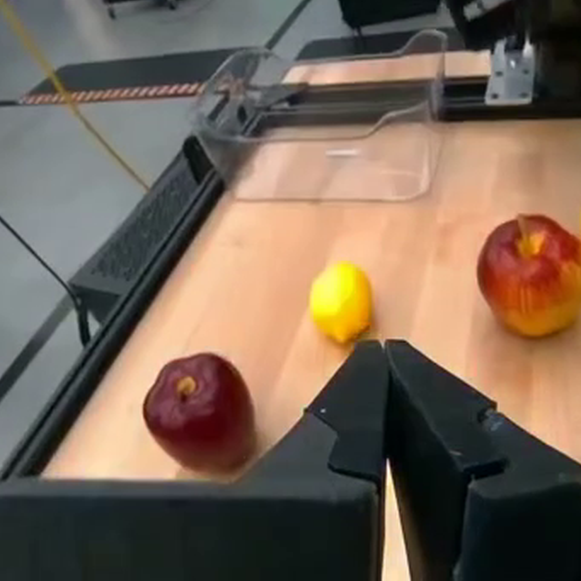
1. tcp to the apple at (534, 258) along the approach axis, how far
25.3 cm
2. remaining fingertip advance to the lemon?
30.1 cm
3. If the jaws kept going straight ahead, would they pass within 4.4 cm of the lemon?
No
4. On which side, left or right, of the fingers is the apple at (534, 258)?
Right
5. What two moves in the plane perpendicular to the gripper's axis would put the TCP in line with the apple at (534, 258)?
12.4 cm to the right, 5.6 cm down
